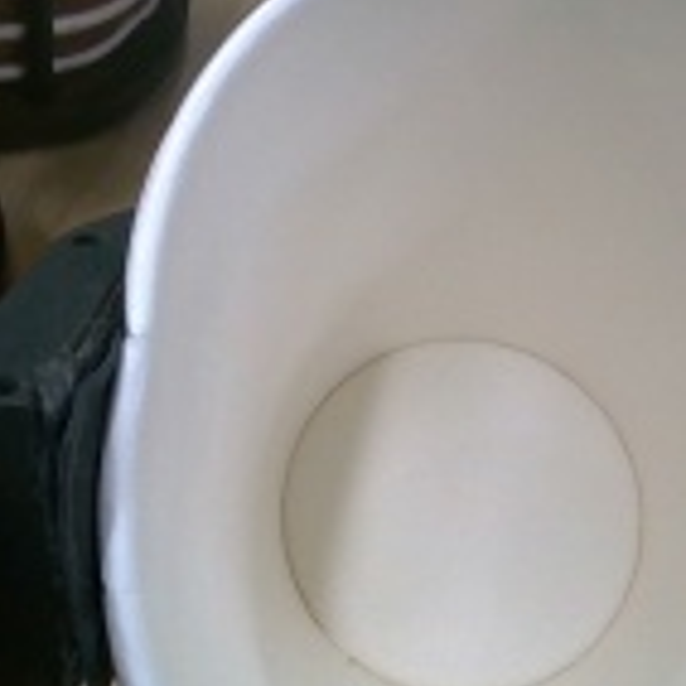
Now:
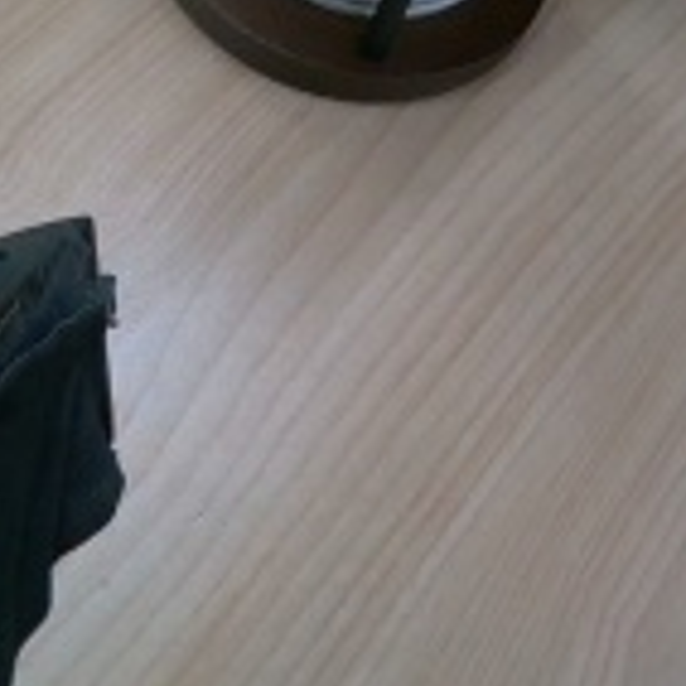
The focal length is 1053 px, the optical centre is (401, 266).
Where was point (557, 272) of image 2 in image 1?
hidden
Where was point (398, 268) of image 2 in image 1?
out of view
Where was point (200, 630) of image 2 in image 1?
out of view
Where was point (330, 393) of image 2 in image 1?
out of view
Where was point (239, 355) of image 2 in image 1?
out of view
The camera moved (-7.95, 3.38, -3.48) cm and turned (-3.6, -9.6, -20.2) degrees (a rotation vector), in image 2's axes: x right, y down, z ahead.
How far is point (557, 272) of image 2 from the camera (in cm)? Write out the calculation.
Same point in image 1: hidden, so can't triangulate
Depth by eye ≈ 25.2 cm
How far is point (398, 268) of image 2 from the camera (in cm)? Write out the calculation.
Same point in image 1: out of view, so can't triangulate
Depth by eye ≈ 24.1 cm
